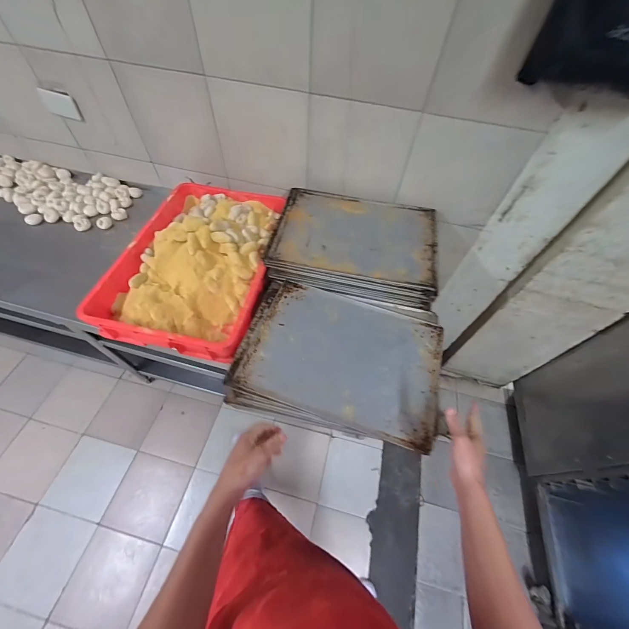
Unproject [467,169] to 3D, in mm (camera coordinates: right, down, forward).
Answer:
(436, -413, 813)

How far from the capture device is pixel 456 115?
720 mm

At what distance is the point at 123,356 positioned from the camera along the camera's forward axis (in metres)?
1.379

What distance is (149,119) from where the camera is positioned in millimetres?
918

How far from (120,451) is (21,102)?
4.787 ft

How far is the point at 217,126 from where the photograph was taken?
0.896 m

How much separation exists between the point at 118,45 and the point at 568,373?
182.1cm

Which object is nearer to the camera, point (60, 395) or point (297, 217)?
point (297, 217)

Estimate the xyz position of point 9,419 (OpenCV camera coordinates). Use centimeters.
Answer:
(-152.8, 52.7, 143.2)

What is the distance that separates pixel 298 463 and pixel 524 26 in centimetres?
159.1

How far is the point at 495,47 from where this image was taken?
0.604m

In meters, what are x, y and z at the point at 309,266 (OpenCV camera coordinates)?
(-0.013, -0.130, 0.770)

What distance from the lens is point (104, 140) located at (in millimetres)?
1028

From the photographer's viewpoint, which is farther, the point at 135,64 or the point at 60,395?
the point at 60,395

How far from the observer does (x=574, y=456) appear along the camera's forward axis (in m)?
1.060

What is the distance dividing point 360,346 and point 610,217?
0.762m

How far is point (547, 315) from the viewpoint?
1119mm

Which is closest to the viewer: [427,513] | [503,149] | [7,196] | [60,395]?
[503,149]

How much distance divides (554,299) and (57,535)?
87.25 inches

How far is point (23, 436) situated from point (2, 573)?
54.3 cm

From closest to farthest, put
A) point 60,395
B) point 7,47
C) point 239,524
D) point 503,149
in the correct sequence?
point 239,524 → point 503,149 → point 7,47 → point 60,395

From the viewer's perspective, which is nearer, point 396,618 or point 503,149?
point 503,149

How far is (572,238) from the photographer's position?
2.804 ft
